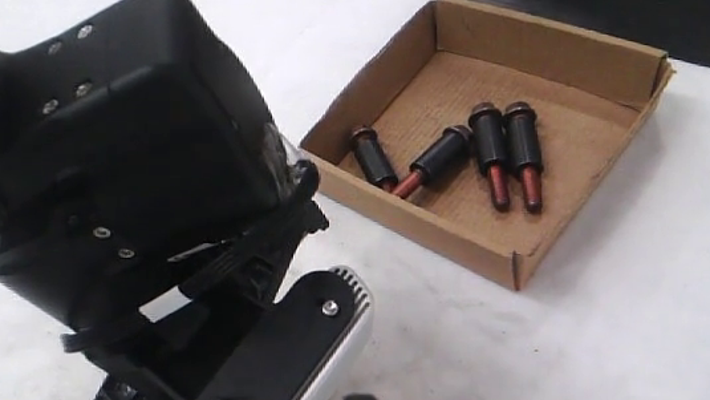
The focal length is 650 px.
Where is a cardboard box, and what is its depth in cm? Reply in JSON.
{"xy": [463, 53], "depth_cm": 45.5}
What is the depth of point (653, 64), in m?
0.367
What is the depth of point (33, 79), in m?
0.185
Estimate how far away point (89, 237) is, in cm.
20.4
